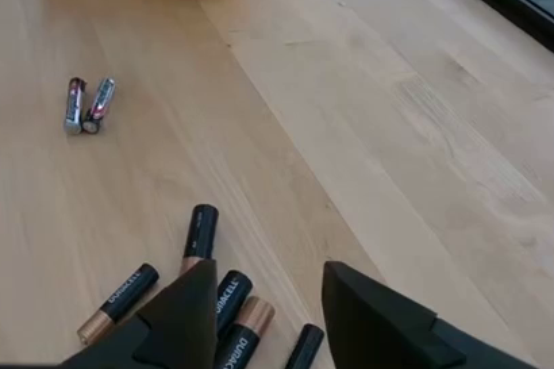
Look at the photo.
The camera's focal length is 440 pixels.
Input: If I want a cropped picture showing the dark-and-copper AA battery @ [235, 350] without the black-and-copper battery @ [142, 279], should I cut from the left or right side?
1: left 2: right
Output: 1
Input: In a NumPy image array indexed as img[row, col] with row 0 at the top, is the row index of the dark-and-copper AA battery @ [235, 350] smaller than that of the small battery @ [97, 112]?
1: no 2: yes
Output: 1
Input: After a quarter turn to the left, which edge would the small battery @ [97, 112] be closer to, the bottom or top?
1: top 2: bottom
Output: 2
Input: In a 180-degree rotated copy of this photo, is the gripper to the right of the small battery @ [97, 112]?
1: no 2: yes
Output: 1
